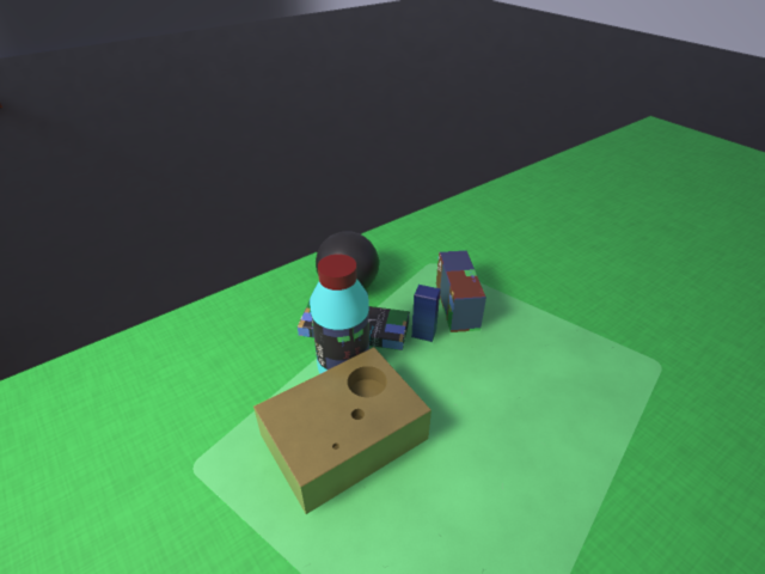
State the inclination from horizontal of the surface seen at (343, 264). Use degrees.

0°

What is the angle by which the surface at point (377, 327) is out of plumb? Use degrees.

90°

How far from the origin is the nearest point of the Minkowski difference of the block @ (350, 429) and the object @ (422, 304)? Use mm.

60 mm

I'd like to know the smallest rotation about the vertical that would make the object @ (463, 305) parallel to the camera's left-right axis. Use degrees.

84°

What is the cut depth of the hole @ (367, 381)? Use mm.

16 mm

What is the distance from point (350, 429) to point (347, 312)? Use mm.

88 mm

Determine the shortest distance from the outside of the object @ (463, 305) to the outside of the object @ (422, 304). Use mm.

13 mm

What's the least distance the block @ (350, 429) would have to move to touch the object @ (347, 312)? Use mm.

4 mm

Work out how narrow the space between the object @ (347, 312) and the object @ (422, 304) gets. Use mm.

48 mm

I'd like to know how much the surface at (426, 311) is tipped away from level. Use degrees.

90°

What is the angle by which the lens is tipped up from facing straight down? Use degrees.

51°

